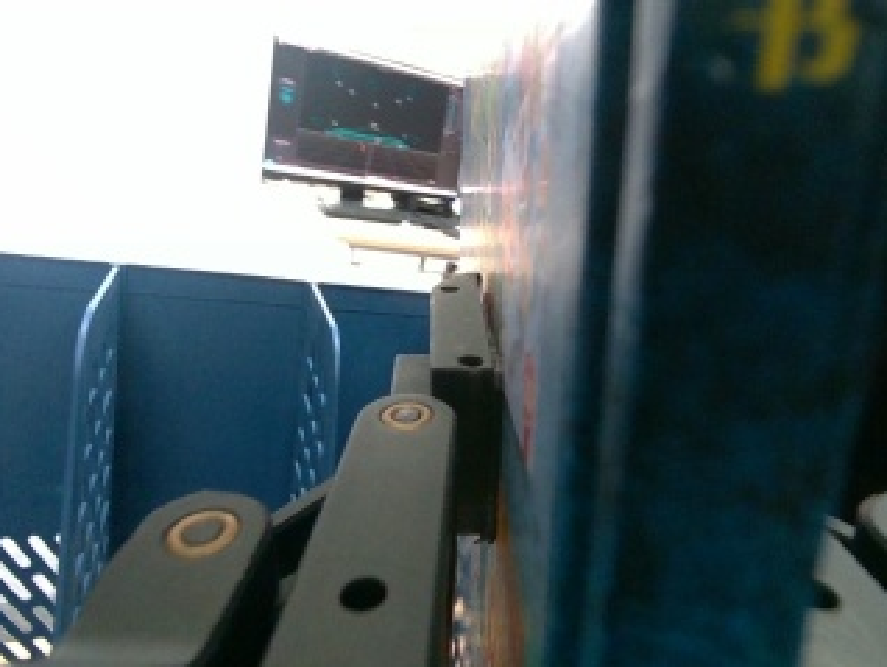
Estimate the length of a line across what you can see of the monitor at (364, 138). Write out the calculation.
True size ≈ 41.4 cm
Edges: (356, 216), (373, 60)
Apparent size = √((373 − 356)² + (216 − 60)²) = 157 px
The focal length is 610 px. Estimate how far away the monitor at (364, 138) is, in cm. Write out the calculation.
Depth = focal length × true size / apparent size = 610 × 41.4 / 157 = 160.9 cm
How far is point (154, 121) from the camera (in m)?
1.299
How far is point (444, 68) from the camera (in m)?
1.789
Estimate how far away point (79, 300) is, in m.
0.257
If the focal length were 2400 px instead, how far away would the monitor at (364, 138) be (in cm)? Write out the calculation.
Depth = focal length × true size / apparent size = 2400 × 41.4 / 157 = 632.9 cm
